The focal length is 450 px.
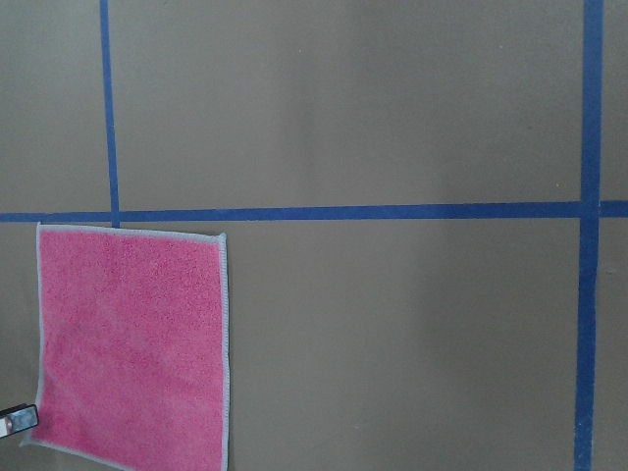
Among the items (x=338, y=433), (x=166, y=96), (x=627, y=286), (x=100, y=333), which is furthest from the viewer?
(x=100, y=333)

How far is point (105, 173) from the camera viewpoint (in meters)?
0.44

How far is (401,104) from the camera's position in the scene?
31.8 centimetres

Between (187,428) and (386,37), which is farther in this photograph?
(187,428)

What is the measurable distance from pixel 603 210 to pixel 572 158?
1.43 inches

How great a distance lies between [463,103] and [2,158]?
0.49 metres

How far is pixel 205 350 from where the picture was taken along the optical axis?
39.9cm

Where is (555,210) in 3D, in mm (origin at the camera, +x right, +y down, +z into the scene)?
(151, -15, 282)

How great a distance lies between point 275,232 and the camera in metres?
0.37

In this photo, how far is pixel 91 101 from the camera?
44.2 centimetres

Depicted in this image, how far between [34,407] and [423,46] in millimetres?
507

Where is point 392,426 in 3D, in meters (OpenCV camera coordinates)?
(0.057, 0.142, 0.335)

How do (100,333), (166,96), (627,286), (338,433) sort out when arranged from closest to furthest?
(627,286) < (338,433) < (166,96) < (100,333)

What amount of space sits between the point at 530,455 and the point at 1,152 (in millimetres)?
585

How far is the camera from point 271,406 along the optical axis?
377mm

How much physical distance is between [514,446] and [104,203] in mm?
406

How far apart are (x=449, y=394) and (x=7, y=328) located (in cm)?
49.2

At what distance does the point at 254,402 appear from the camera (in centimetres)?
38.3

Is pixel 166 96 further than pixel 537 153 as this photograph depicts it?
Yes

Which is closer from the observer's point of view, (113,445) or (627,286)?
(627,286)

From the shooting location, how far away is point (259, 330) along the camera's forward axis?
0.38m

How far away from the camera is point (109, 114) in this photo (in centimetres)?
43.3

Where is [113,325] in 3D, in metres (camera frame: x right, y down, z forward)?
(-0.196, 0.089, 0.442)
